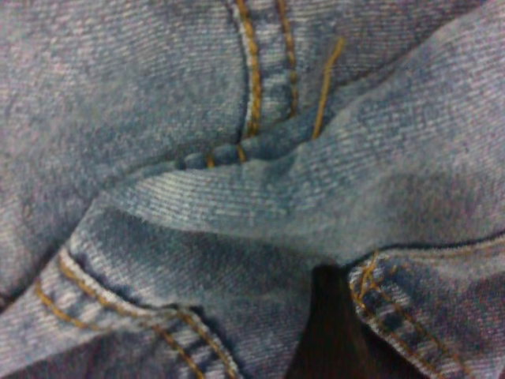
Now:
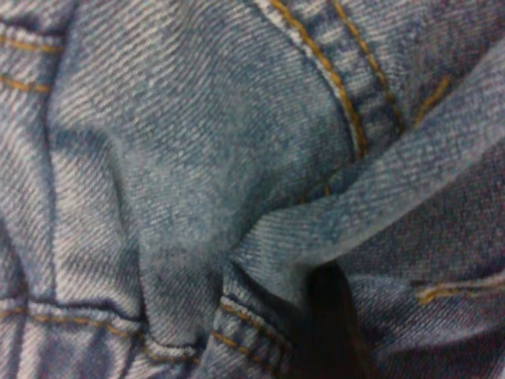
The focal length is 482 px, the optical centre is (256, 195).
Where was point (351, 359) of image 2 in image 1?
on the gripper
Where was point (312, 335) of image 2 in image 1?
on the gripper
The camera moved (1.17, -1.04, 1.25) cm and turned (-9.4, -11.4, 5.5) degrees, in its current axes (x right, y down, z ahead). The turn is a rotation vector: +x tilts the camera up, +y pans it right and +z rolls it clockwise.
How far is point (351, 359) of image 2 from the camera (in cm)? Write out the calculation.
In image 1: it moves with the camera, so can't triangulate
Depth: about 8.5 cm
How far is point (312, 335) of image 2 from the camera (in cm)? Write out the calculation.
In image 1: it moves with the camera, so can't triangulate
Depth: about 9.3 cm
